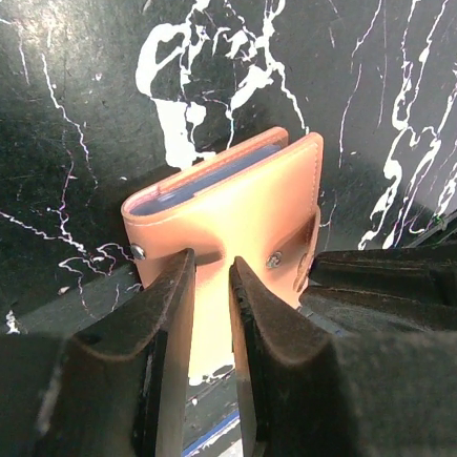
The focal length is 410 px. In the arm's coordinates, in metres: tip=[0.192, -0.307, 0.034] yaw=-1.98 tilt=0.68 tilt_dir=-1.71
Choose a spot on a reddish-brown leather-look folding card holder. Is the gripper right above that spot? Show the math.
Reddish-brown leather-look folding card holder: at (245, 202)
Going straight down, the gripper lands at: (207, 258)
Offset right in the picture ≈ 0.017 m
Offset up in the picture ≈ 0.019 m
Picture right, in the arm's axes = (cos(yaw), sin(yaw)) = (cos(-1.98), sin(-1.98)) = (-0.398, -0.917)
Picture up, in the arm's axes = (-sin(yaw), cos(yaw)) = (0.917, -0.398)
Move = offset right × picture right + offset up × picture up = 0.017 × (-0.398, -0.917) + 0.019 × (0.917, -0.398) = (0.011, -0.023) m
New position = tip + move = (0.192, -0.307) + (0.011, -0.023) = (0.203, -0.330) m
Distance to move = √(0.011² + (-0.023)²) = 0.025 m
Lined up (within 0.02 m)? 0.025 ≥ 0.02, so no
